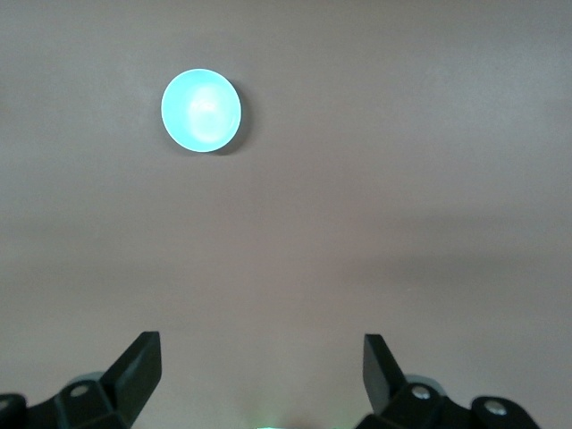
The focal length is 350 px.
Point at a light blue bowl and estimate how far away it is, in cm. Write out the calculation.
Pixel: (199, 103)
Endpoints: (201, 69), (201, 151)
Size in pixels = 151 - 69 = 82 px
Real size ≈ 12.1 cm
Distance from the camera = focal length · real size / size in pixels = 350 · 12.1 / 82 = 51.6 cm
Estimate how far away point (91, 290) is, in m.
0.629
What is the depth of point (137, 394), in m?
0.127
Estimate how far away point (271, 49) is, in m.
0.535
